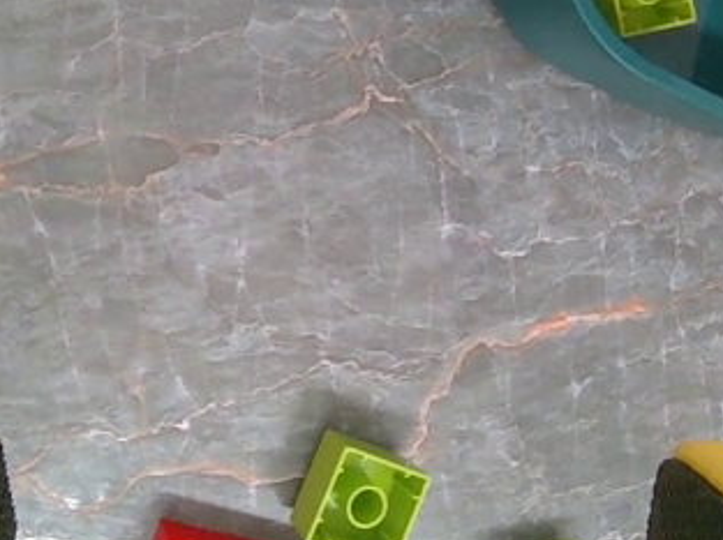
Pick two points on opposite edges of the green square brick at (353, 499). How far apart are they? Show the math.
Physical size ≈ 3.5 cm
Opposite edges: (306, 481), (411, 523)
Apparent size = √((411 - 306)² + (523 - 481)²) = 113 px
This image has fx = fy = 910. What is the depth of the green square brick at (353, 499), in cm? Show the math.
Distance = focal length × physical size / apparent size = 910 × 3.5 / 113 = 28.2 cm
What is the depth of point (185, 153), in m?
0.29
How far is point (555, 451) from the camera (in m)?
0.33
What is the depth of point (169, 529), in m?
0.28
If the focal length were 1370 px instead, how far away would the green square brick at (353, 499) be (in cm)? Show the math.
Distance = focal length × physical size / apparent size = 1370 × 3.5 / 113 = 42.4 cm
